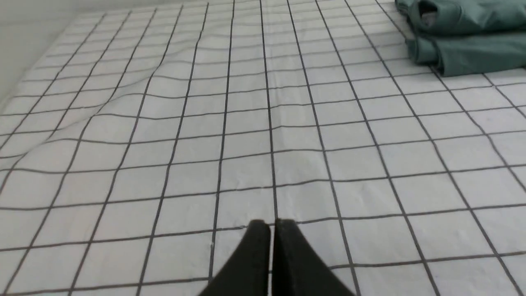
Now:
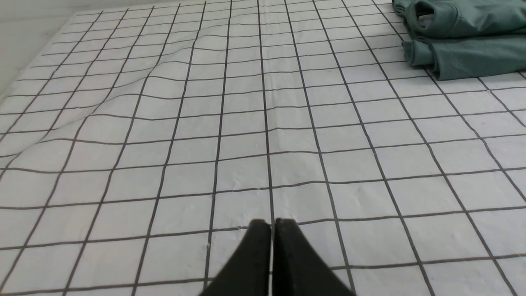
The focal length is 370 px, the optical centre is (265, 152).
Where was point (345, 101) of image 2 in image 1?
[349, 99]
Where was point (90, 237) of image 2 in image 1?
[95, 238]
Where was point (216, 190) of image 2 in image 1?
[220, 190]
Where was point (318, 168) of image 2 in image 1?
[322, 166]
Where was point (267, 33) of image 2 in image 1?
[270, 32]
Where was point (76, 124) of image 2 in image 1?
[81, 124]
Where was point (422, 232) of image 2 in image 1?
[426, 230]
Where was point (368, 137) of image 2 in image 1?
[372, 134]
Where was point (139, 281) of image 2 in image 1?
[144, 280]
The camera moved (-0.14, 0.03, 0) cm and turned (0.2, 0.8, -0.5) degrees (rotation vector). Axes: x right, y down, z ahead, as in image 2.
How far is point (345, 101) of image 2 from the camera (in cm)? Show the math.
Match in image 1: (349, 99)
Lens distortion: small
Without the rotation = (349, 99) rotated by (-0.2, -0.8, 0.5) degrees = (344, 101)
Shift in x = 344 - 345 = -1 px, too small to triangulate
Estimated depth ≈ 40.8 cm
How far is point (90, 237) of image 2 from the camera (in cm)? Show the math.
Match in image 1: (95, 238)
Lens distortion: small
Without the rotation = (95, 238) rotated by (-0.2, -0.8, 0.5) degrees = (88, 238)
Shift in x = 88 - 90 = -2 px, too small to triangulate
Estimated depth ≈ 28.9 cm
